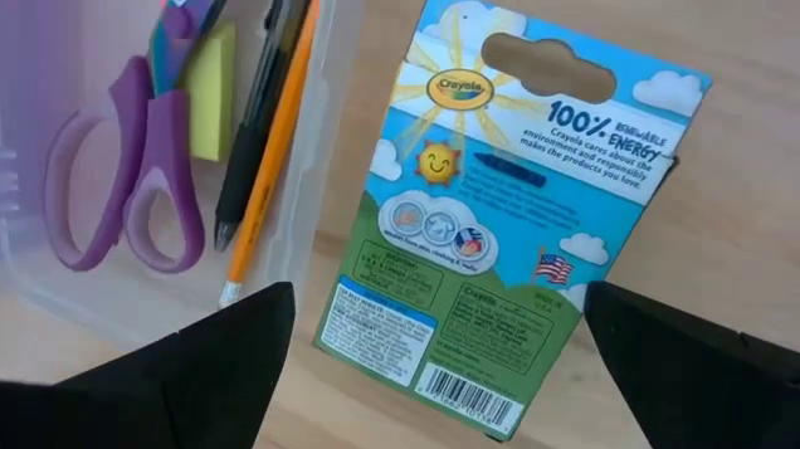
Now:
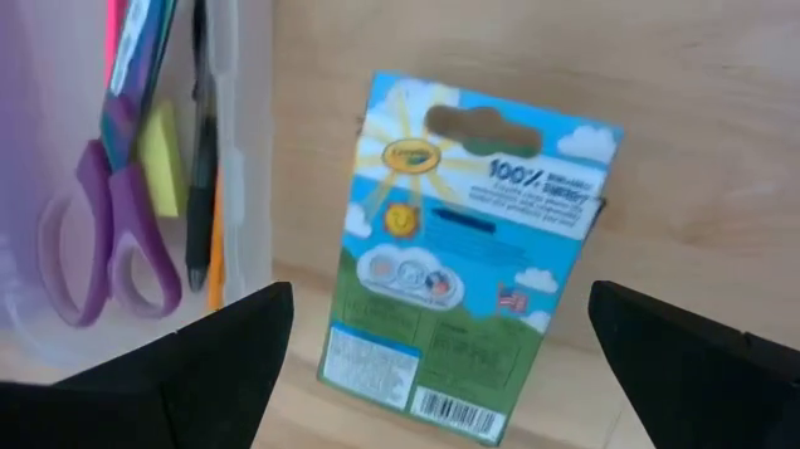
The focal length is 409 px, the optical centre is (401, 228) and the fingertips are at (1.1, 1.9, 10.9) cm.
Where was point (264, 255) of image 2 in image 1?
[316, 213]
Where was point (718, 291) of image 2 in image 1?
out of view
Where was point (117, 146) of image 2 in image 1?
[165, 67]
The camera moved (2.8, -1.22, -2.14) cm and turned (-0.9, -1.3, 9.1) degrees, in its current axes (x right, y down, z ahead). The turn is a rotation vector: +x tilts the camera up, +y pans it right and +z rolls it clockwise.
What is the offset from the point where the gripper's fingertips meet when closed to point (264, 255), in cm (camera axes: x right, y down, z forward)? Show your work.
Match in image 1: (316, 213)
Lens distortion: small
Without the rotation = (316, 213) rotated by (0.9, 1.3, -9.1) degrees = (324, 220)
Disparity in x = 324 - 264 = 60 px
Pixels from centre = 324 - 401 = -77 px
Depth = (focal length · move right - pixels from centre · move ahead) / disparity = (409 · 2.8 - (-77) · (-2.14)) / 60 = (1145.2 - 164.78) / 60 = 980.42 / 60 = 16.3 cm
Right of the camera = (x - centre x) · depth / focal length = (264 - 401) · 16.3 / 409 = -5.5 cm
Down from the camera = (y - centre y) · depth / focal length = (255 - 228) · 16.3 / 409 = 1.1 cm
From the fingertips = (right, down, depth) - fingertips = (-5.5, 1.1, 16.3) - (1.1, 1.9, 10.9) = (-6.6, -0.8, 5.4) cm
Between the fingers? no
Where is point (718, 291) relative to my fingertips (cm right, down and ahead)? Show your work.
Match in image 1: out of view, so can't triangulate
Depth by eye ≈ 13.1 cm
Right of the camera = (x - centre x) · depth / focal length = (718 - 401) · 13.1 / 409 = 10.2 cm
Down from the camera = (y - centre y) · depth / focal length = (291 - 228) · 13.1 / 409 = 2.0 cm
From the fingertips = (right, down, depth) - fingertips = (10.2, 2.0, 13.1) - (1.1, 1.9, 10.9) = (9.1, 0.1, 2.2) cm
Between the fingers? no
